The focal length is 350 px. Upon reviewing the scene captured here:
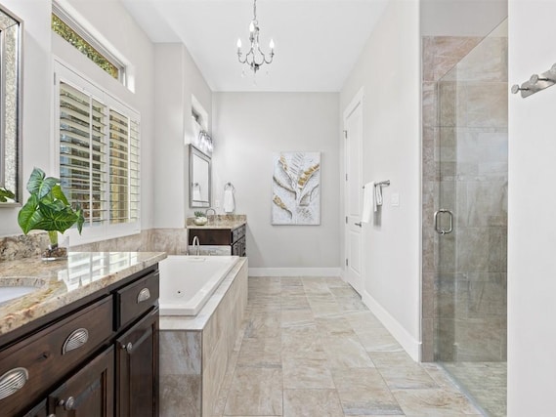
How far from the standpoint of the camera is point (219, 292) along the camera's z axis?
2.34 meters

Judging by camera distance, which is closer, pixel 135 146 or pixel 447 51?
pixel 447 51

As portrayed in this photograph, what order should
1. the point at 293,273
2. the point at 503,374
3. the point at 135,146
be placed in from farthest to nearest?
the point at 293,273, the point at 135,146, the point at 503,374

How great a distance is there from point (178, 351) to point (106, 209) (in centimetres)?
147

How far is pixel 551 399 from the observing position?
1.10 meters

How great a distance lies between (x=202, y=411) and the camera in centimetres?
165

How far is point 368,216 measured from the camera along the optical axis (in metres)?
3.34

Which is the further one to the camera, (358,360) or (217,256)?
(217,256)

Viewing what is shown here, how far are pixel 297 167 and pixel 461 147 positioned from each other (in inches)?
125

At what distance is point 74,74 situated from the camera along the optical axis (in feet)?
7.50

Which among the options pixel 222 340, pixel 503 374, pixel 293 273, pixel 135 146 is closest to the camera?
pixel 503 374

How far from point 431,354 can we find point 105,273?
2.18 m

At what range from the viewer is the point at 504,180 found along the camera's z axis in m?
1.76

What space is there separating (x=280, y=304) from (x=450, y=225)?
6.85ft

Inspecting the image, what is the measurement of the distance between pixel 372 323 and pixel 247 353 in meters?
1.25

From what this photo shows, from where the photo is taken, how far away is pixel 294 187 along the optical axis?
205 inches

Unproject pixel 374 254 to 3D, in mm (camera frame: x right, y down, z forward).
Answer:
(946, 449, 3384)

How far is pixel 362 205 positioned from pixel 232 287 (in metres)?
1.99

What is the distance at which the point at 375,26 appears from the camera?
3.34 metres

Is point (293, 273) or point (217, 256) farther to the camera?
point (293, 273)

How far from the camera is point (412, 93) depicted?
2438 mm

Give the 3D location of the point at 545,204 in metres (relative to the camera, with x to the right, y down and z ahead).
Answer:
(0.88, -0.01, 1.14)

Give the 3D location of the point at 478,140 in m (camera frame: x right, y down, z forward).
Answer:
(1.15, -0.39, 1.99)
